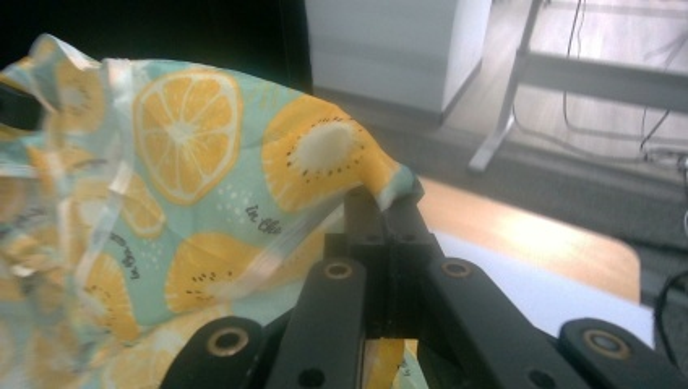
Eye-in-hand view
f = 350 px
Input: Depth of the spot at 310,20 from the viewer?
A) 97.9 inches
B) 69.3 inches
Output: B) 69.3 inches
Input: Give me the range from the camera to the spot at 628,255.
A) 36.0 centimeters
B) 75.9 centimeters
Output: A) 36.0 centimeters
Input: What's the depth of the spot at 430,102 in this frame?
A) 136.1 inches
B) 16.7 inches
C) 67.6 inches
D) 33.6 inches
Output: C) 67.6 inches
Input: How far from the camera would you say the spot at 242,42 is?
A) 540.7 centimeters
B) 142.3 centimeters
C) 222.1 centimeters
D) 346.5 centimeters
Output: B) 142.3 centimeters
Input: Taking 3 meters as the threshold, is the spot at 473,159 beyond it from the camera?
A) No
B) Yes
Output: A) No
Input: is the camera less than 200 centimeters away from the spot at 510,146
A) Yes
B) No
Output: A) Yes
